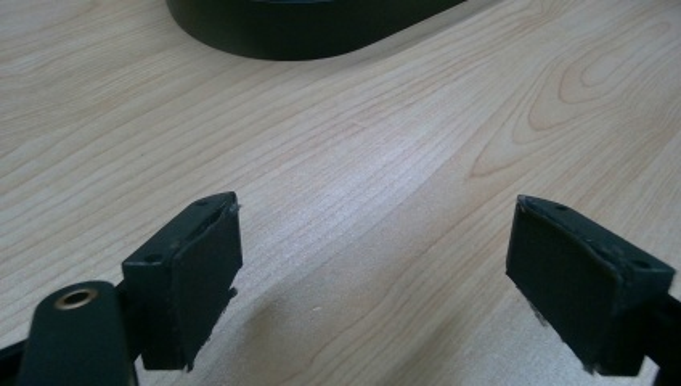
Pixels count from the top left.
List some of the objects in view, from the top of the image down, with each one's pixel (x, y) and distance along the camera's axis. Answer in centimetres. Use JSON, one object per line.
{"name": "black plastic object", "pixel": [260, 29], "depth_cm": 16.9}
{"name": "black plastic object", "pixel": [182, 279], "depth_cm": 8.0}
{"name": "black plastic object", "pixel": [601, 293], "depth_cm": 7.6}
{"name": "black plastic object", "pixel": [77, 333], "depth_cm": 6.2}

